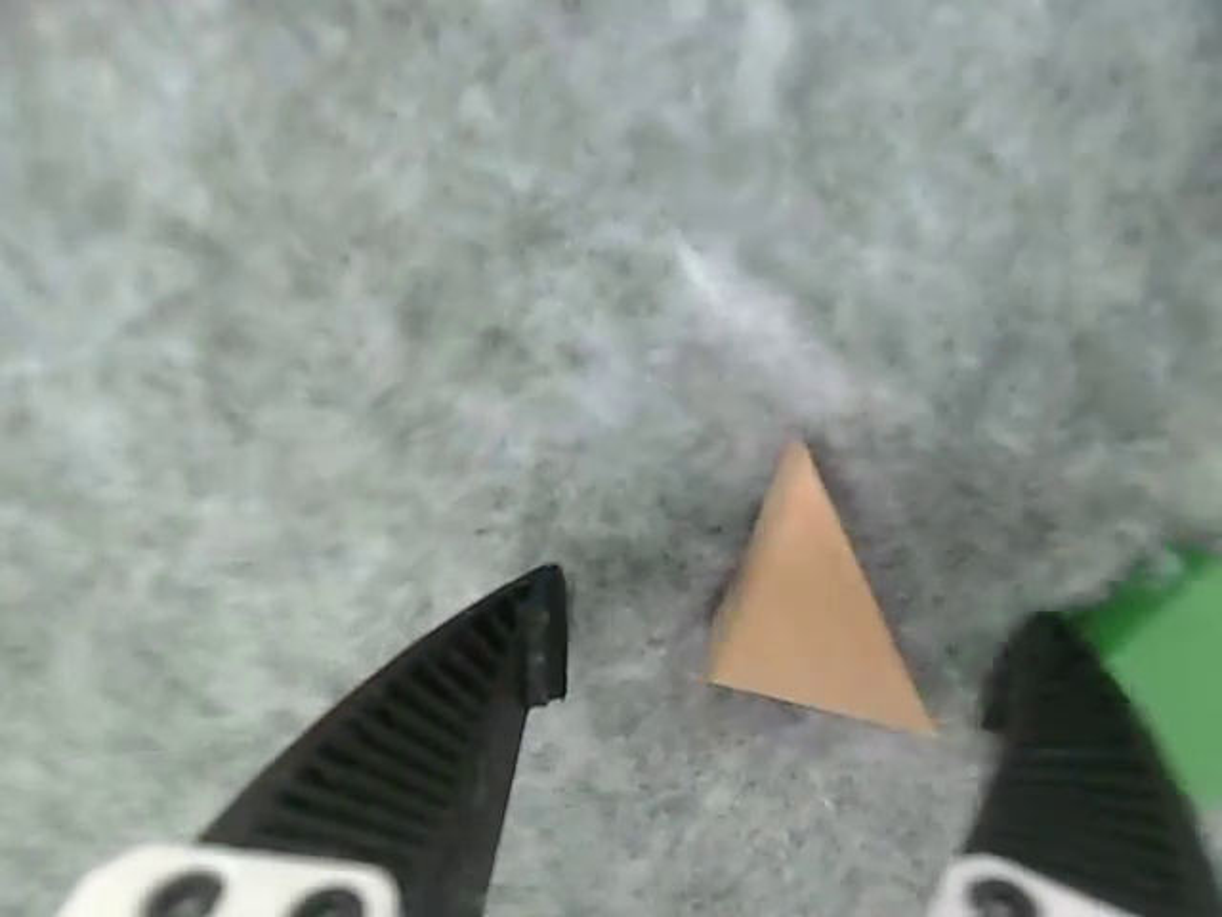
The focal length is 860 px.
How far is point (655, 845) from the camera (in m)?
0.138
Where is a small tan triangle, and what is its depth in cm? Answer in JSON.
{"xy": [812, 608], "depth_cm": 11.4}
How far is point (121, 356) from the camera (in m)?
0.105
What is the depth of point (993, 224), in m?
0.104
